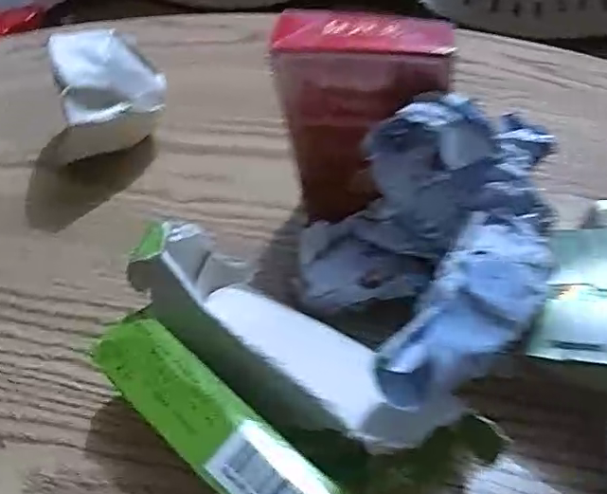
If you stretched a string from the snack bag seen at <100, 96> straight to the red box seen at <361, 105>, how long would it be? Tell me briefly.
Looks like 13.2 cm.

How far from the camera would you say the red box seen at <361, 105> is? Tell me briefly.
It's roughly 18.2 cm from the lens.

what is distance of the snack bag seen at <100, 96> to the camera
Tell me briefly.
Estimated at 25.1 cm.

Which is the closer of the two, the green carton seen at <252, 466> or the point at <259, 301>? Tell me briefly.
The nearer one is the green carton seen at <252, 466>.

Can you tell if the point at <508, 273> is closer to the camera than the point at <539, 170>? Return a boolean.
True

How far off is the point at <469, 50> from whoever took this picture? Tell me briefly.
Maybe 36.4 cm.

